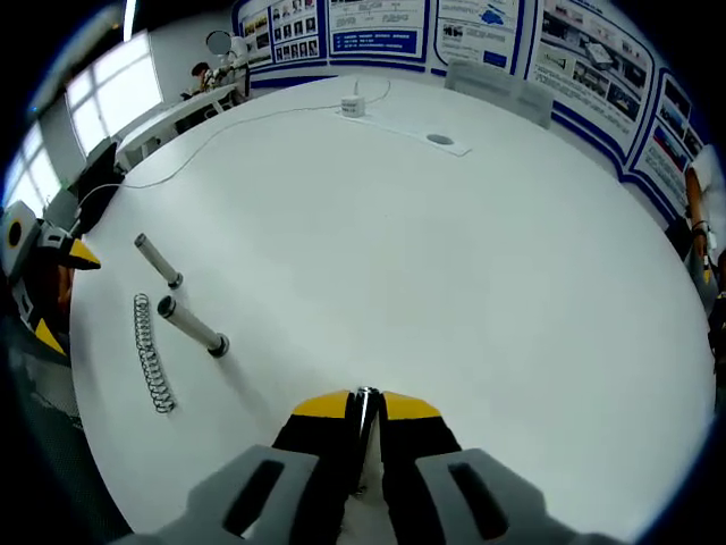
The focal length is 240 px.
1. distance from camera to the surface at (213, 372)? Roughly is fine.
It's about 123 mm away.
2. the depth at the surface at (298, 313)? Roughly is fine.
150 mm.
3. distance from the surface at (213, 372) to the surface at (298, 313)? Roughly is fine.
approx 72 mm
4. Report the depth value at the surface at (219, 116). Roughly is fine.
Roughly 488 mm.
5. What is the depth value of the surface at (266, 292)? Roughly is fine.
I'd estimate 158 mm.
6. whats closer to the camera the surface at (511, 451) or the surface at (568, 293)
Closer: the surface at (511, 451)
